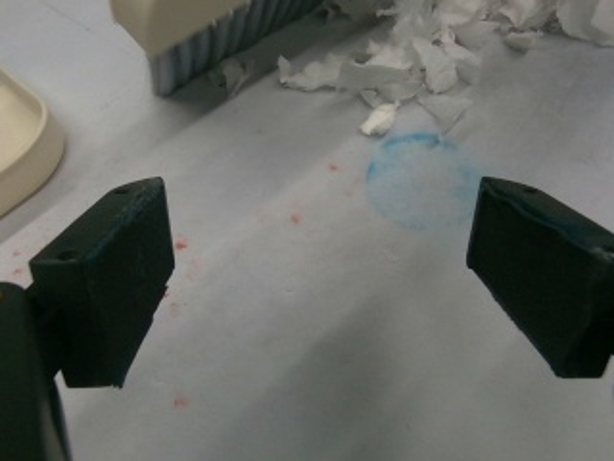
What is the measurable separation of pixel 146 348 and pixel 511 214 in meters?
0.12

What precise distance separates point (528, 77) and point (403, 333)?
5.35 inches

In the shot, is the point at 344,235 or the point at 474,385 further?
the point at 344,235

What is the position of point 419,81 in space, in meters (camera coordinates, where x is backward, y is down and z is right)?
(-0.196, -0.070, 0.053)

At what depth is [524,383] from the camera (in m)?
0.12

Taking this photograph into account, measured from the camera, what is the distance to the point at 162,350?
0.14 m

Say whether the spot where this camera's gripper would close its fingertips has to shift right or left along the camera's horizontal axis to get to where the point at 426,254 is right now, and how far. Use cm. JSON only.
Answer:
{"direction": "right", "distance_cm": 3.9}

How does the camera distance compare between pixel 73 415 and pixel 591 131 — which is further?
pixel 591 131

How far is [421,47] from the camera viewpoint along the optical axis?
21.0 cm

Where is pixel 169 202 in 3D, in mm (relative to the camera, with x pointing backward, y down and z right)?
(-174, -12, -58)

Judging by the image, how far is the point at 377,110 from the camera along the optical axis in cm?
18.7

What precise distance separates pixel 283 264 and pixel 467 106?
0.11 metres

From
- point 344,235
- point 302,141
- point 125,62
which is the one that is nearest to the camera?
point 344,235

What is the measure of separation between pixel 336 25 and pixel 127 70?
12.0 cm

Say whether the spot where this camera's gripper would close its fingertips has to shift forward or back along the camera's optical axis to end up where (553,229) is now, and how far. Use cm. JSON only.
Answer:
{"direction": "back", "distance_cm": 3.0}

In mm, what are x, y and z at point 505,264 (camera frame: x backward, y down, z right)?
(-92, 7, 43)

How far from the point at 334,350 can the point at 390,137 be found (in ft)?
0.31

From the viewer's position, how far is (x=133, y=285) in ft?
0.28

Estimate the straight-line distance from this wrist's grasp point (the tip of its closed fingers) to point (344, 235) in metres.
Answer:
0.05

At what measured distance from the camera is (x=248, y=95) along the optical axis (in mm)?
207

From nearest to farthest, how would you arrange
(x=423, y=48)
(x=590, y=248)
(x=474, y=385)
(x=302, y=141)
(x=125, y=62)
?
1. (x=590, y=248)
2. (x=474, y=385)
3. (x=302, y=141)
4. (x=423, y=48)
5. (x=125, y=62)

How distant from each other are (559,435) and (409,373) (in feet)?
0.14

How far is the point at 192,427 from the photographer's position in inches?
4.86

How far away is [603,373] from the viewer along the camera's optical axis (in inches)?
3.08

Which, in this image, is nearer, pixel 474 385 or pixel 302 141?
pixel 474 385

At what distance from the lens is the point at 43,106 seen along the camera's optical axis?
18.7 centimetres

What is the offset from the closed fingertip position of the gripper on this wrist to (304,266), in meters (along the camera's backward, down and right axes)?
(-0.042, 0.017, -0.004)
